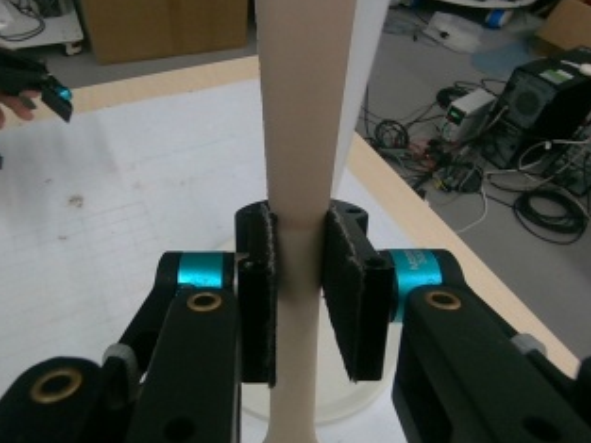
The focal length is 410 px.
Q: Next, the distance between point (172, 221) and the handle at pixel (299, 136).
A: 40.4 cm
Q: Next, the distance between point (242, 48) and point (229, 206).
A: 184.8 cm
Q: Next, the distance between point (123, 70) and point (393, 85).
A: 127.4 cm
Q: Next, the distance between point (97, 93) and point (406, 278).
A: 66.7 cm
Q: Which is closer: the handle at pixel (299, 136), point (229, 206)?
A: the handle at pixel (299, 136)
Q: Which has the larger distance to the camera, point (242, 48) or point (123, 70)?
A: point (242, 48)
Q: closer to camera: point (172, 221) or point (393, 85)?
A: point (172, 221)
Q: Is point (406, 278) at a shallower depth than point (97, 93)? Return a boolean.
A: true
